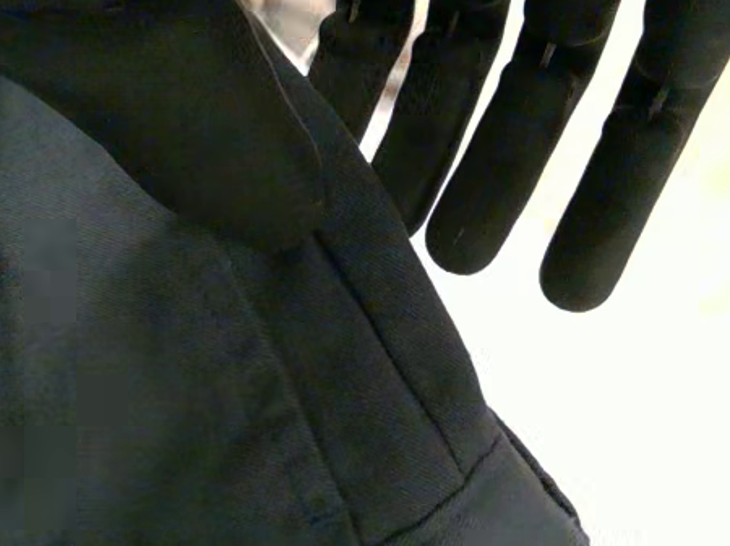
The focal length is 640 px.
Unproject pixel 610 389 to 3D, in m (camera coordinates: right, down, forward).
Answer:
(0.188, 0.090, 0.482)

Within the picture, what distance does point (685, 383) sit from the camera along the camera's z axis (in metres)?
0.59

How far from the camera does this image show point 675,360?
2.038ft

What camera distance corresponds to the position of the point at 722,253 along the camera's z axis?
1.974ft

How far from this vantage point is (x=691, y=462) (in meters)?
0.46

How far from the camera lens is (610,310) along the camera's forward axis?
0.63 meters

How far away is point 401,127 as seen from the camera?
0.454 feet

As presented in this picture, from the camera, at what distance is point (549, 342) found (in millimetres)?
485

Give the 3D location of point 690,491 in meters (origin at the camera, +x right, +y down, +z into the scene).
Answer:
(0.227, 0.153, 0.433)

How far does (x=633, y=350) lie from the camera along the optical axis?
22.67 inches

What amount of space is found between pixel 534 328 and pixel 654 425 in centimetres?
11.7

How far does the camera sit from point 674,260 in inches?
24.85

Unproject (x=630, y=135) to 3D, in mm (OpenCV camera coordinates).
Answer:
(50, -26, 120)
